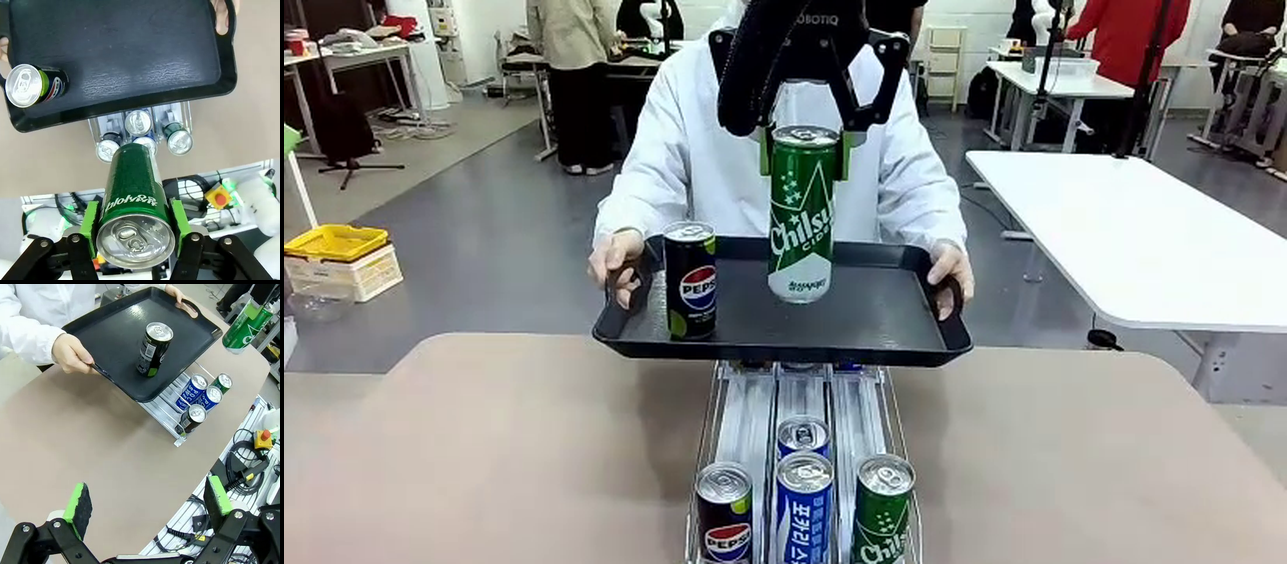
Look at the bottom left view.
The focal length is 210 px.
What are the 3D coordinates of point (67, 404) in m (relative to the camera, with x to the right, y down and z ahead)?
(-0.216, -0.058, 0.607)

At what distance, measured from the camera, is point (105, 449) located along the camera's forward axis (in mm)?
584

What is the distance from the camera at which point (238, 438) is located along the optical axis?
0.87 meters

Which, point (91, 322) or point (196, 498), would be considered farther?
point (196, 498)

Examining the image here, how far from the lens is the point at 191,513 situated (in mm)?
703

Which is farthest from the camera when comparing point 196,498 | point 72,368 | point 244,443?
point 244,443

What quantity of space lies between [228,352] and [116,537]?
0.84m

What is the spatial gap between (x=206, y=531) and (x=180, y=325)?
0.71 metres

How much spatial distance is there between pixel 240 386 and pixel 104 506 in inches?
26.33

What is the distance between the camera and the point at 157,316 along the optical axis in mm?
621

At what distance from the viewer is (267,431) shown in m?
0.78

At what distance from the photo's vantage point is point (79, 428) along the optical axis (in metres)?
0.59

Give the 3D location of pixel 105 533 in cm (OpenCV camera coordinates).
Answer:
(-8.8, 28.7, 50.0)

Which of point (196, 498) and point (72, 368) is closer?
point (72, 368)

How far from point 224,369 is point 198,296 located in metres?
2.33

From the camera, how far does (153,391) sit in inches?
20.03

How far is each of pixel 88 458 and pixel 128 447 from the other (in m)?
0.12

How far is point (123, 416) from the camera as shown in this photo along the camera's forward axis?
632mm

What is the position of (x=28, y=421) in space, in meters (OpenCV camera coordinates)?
(-0.328, -0.009, 0.565)

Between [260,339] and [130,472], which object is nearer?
[130,472]

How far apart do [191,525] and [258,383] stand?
2.121ft

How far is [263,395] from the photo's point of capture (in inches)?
79.29

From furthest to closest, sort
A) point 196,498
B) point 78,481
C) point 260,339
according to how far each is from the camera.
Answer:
1. point 260,339
2. point 196,498
3. point 78,481
